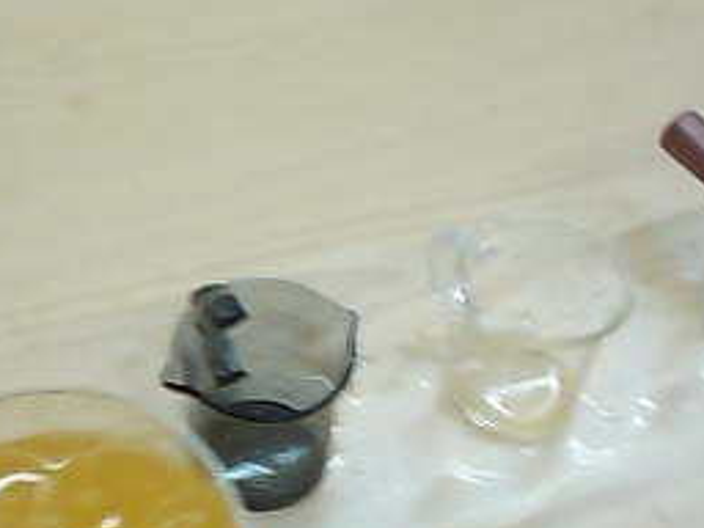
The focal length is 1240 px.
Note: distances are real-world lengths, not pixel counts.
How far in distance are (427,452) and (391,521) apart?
32 mm

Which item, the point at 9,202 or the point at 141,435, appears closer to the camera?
the point at 141,435

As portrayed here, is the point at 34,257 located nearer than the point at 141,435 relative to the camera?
No

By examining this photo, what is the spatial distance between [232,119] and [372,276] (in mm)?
107

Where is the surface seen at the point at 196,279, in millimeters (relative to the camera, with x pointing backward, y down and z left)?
(-494, 6, 62)

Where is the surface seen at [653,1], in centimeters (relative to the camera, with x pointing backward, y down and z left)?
(-64.4, -12.9, -14.8)

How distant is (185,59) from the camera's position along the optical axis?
1.909 feet

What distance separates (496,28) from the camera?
2.025 feet

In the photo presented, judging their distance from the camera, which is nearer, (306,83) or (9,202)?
(9,202)

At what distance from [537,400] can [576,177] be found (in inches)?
4.95

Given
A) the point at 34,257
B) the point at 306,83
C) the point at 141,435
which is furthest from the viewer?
the point at 306,83

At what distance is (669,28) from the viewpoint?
0.63m

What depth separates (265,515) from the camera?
1.393ft

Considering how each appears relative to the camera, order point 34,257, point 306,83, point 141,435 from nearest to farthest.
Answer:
1. point 141,435
2. point 34,257
3. point 306,83

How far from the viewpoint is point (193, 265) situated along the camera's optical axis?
49.8 centimetres

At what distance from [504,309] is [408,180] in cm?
7.8

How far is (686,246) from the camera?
1.746 feet

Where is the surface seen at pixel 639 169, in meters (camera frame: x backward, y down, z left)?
(-0.561, -0.041, -0.125)

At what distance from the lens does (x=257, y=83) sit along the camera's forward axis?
57.5 centimetres

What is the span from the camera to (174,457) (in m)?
0.21

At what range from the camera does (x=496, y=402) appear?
465 mm

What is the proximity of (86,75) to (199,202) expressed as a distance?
94 mm

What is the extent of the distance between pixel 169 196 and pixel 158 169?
18 mm
